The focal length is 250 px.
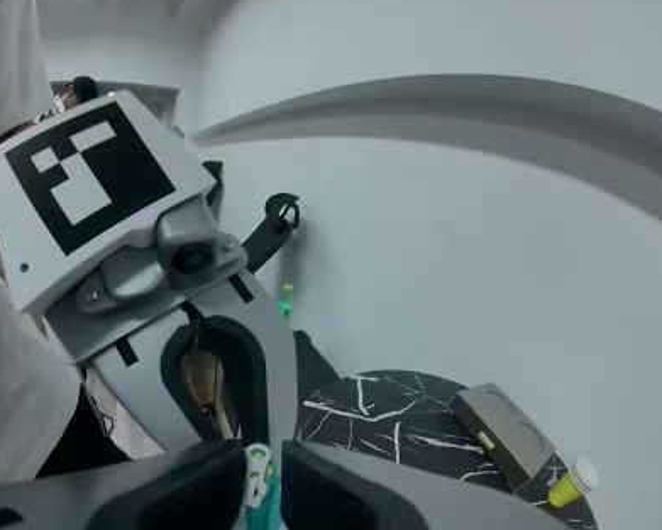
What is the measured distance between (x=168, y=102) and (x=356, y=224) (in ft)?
11.480

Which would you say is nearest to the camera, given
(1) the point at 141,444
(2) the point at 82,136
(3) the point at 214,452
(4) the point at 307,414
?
(3) the point at 214,452

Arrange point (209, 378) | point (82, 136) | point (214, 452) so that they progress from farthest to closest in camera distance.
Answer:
point (209, 378)
point (82, 136)
point (214, 452)

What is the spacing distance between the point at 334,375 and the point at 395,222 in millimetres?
587

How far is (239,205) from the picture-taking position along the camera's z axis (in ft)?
6.627

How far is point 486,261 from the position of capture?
0.711m

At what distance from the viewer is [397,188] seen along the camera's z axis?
3.116ft

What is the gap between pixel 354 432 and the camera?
394 mm

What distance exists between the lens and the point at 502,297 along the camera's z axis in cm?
67.0

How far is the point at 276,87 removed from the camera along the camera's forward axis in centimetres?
130.7

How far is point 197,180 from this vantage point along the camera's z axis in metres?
0.113

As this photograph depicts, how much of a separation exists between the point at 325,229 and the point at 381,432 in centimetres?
94.7

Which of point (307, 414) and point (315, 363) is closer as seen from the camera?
point (307, 414)

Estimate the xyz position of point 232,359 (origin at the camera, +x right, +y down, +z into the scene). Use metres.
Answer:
(-0.053, 0.051, 0.125)

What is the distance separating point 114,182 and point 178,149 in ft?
0.117

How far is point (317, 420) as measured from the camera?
395 mm

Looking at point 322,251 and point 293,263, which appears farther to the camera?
point 293,263

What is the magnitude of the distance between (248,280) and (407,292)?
0.824m

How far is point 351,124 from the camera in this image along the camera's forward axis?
1113 mm

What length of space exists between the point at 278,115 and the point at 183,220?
1717 millimetres

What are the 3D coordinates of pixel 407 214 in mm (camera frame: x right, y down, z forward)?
(263, -177, 915)

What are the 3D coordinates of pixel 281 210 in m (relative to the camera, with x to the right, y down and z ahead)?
(-0.207, -0.241, 1.119)

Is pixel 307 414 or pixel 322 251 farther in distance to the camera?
pixel 322 251
